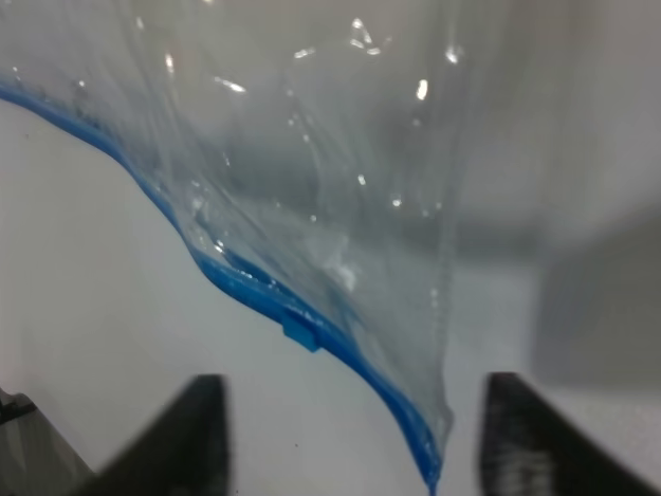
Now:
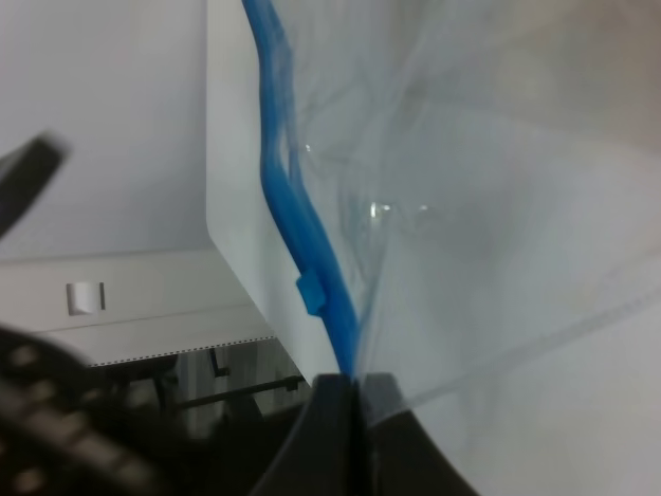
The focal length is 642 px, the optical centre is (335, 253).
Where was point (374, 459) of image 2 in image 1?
on the gripper
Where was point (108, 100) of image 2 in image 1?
out of view
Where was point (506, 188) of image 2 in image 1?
[62, 56]
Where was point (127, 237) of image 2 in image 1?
out of view
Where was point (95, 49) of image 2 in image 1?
out of view
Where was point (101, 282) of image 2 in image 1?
out of view
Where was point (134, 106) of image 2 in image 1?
out of view
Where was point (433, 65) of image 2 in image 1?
out of view
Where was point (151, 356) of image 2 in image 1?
out of view
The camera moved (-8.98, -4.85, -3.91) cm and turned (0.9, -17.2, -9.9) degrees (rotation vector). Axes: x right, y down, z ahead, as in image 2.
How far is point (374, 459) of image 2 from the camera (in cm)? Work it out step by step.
Same point in image 1: it moves with the camera, so can't triangulate
Estimated depth ≈ 8.7 cm
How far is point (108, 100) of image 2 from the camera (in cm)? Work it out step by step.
Same point in image 1: out of view, so can't triangulate
Estimated depth ≈ 73.5 cm
